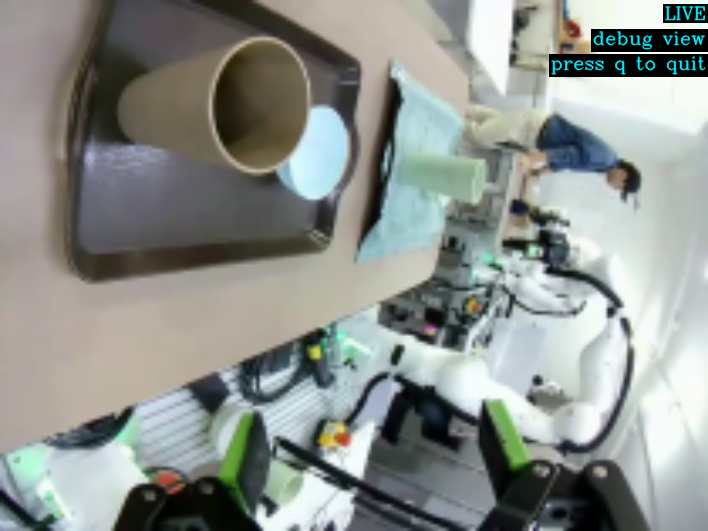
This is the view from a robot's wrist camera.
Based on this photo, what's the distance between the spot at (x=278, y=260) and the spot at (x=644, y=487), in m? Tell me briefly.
They're about 3.98m apart.
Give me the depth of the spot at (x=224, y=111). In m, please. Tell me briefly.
About 0.31m from the camera.
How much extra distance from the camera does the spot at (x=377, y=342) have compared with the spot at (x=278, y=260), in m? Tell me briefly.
0.52m, approximately.
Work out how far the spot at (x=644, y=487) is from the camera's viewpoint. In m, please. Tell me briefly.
2.58m.
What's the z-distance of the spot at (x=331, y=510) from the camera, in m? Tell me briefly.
Looks like 1.24m.
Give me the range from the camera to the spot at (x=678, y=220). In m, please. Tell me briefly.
Close to 3.14m.
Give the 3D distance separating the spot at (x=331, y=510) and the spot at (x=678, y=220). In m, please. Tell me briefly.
Estimated: 4.17m.
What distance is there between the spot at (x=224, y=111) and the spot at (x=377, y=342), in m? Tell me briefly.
The distance is about 0.84m.
